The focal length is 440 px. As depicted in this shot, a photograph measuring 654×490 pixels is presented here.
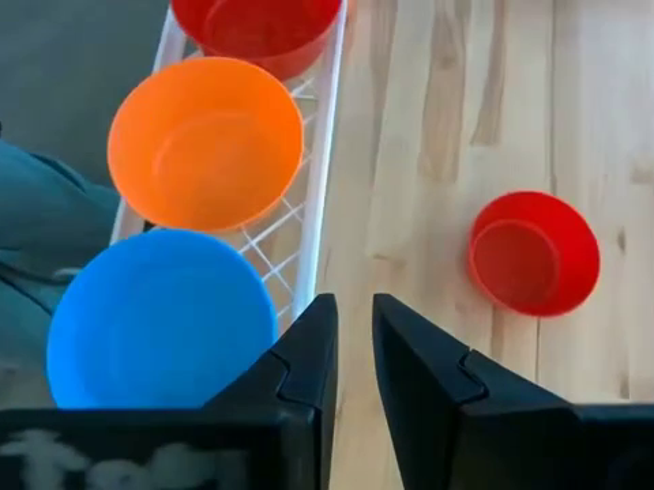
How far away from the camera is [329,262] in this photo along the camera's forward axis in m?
0.45

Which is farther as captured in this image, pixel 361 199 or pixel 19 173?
pixel 19 173

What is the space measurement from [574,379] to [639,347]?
74mm

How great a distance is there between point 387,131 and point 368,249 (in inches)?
5.36

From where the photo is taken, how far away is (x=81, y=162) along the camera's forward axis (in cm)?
135.8

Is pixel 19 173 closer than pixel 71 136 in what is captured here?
Yes

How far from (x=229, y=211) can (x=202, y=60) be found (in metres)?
0.10

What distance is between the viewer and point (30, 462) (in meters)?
0.03

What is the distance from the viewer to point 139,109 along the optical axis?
286mm

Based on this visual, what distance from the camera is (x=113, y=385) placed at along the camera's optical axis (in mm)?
258

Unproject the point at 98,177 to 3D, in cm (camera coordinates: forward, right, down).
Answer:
(134.5, -69.8, -20.7)

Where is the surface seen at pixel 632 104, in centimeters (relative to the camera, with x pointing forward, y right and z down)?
(49.7, 34.4, -15.9)

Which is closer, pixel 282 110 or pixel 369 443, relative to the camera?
pixel 282 110

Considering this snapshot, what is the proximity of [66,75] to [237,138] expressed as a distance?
1.48m

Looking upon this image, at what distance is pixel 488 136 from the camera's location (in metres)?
0.48

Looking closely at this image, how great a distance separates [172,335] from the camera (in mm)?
272

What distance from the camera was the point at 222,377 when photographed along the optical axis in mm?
261

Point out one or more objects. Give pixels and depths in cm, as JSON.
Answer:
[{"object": "blue bowl", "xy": [158, 327], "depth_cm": 27.2}]
